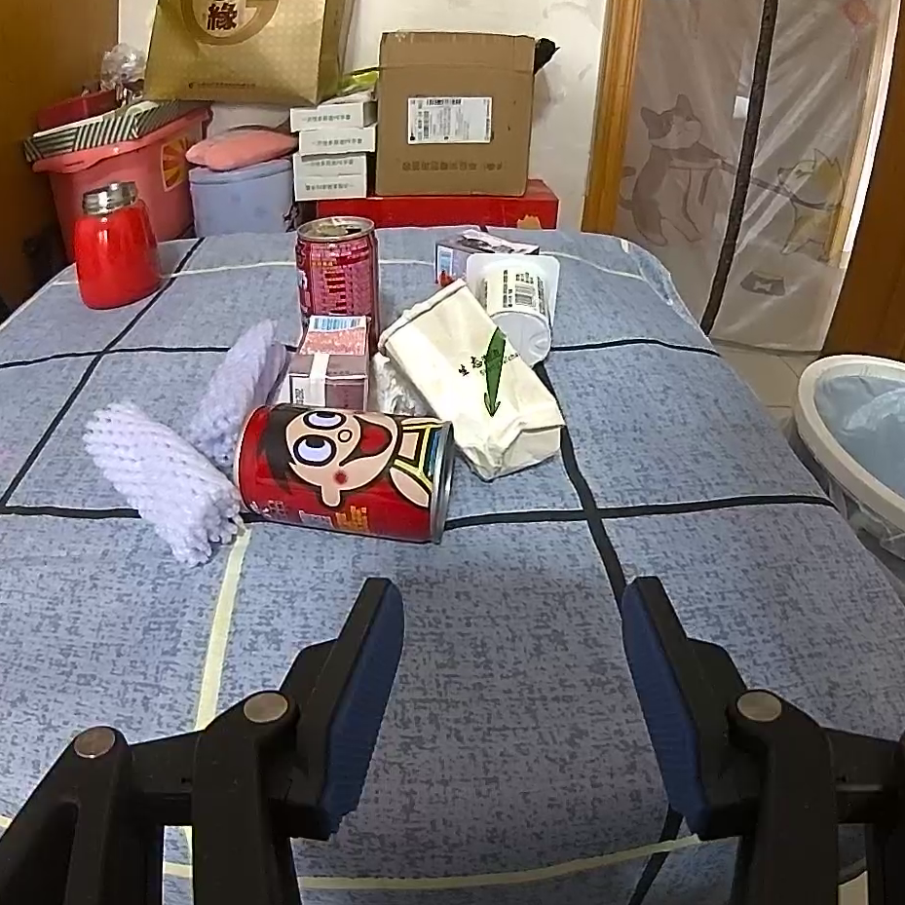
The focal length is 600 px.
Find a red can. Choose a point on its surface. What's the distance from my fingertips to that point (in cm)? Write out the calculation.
Where the fingertips would meet: at (516, 591), depth ≈ 13.1 cm
Red can: at (310, 468), depth ≈ 22.2 cm
Forward = object depth - fingertip depth = 22.2 - 13.1 = 9.1 cm
Right of the fingertips ≈ -8.0 cm
Down from the fingertips ≈ -2.2 cm
Total distance = √(forward² + right² + down²) = √(9.1² + (-8.0)² + (-2.2)²) = 12.3 cm
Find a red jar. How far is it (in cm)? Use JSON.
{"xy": [115, 244], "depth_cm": 40.8}
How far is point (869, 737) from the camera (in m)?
0.070
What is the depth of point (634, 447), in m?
0.319
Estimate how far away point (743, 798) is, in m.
0.063
